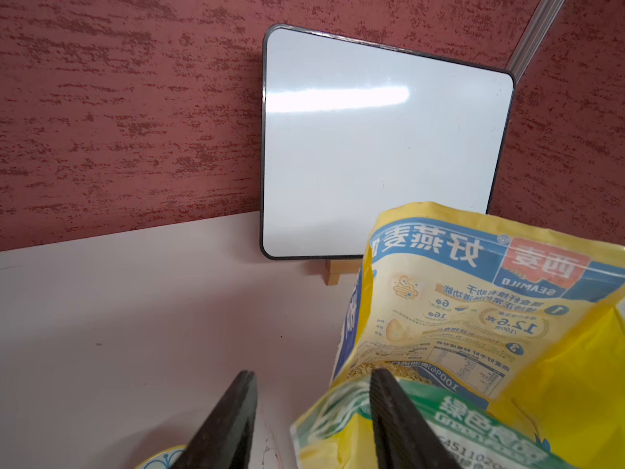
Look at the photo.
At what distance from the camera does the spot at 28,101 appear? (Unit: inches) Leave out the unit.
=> 13.0
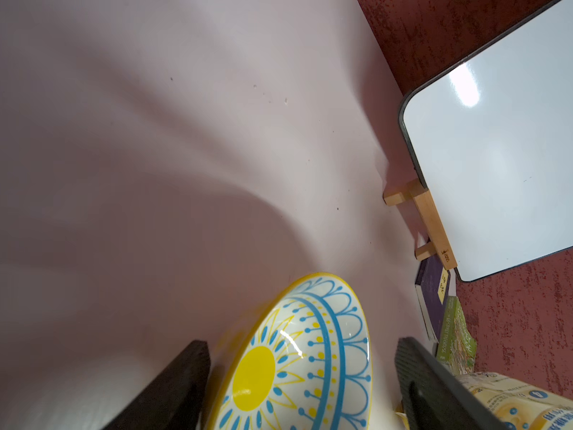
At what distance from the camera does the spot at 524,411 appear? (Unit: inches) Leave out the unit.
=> 7.0
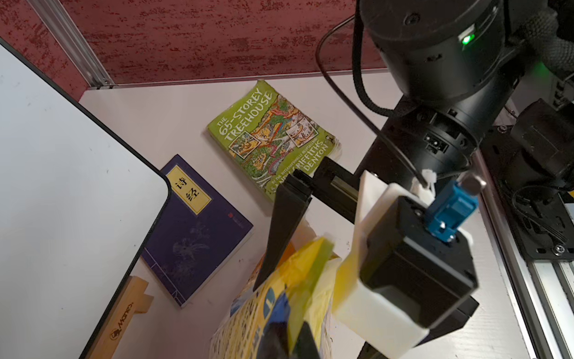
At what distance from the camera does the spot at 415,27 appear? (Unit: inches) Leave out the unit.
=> 5.1
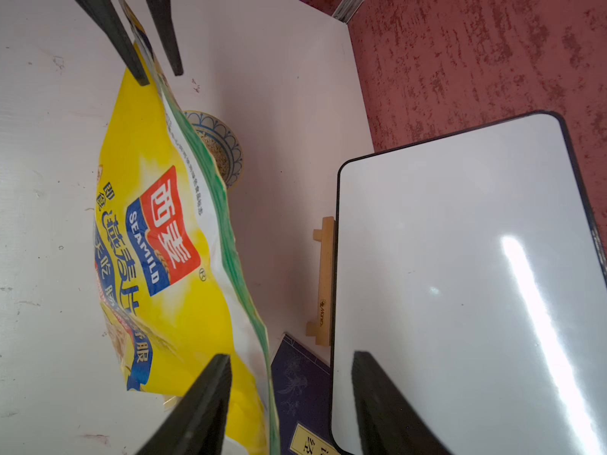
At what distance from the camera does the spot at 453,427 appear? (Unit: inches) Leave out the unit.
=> 11.6
